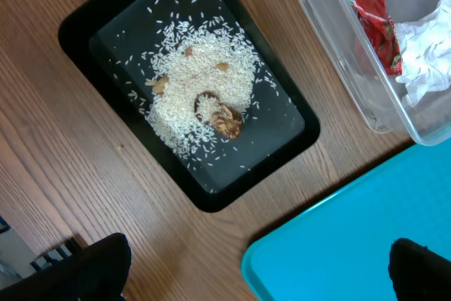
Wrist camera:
[request] Shift needed to aim at the black tray near (107, 30), excluding any forward motion (inches)?
[reply] 7.2 inches left, 2.4 inches up.
[request] Distance from the end of the fingers to the teal tray near (440, 198), please. Report lengths in inches.
[reply] 16.2 inches.
[request] Tell me the distance from the camera to the black tray near (107, 30). Report lengths in inches.
[reply] 12.6 inches.
